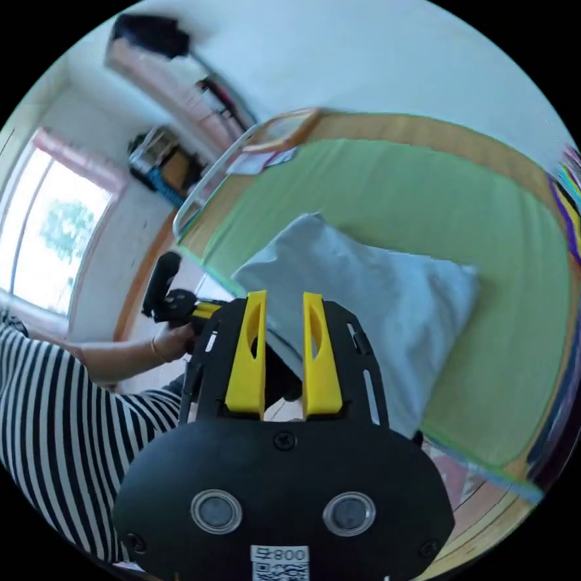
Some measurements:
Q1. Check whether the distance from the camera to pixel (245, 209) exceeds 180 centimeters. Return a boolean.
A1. False

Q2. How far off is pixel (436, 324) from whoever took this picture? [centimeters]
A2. About 33.0 centimeters

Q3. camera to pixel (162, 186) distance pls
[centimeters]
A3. About 214.1 centimeters

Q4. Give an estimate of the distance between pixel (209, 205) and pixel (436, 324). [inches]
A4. About 48.3 inches

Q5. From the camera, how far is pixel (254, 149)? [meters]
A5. About 0.930 meters

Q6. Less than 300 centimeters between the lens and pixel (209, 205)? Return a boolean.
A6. True

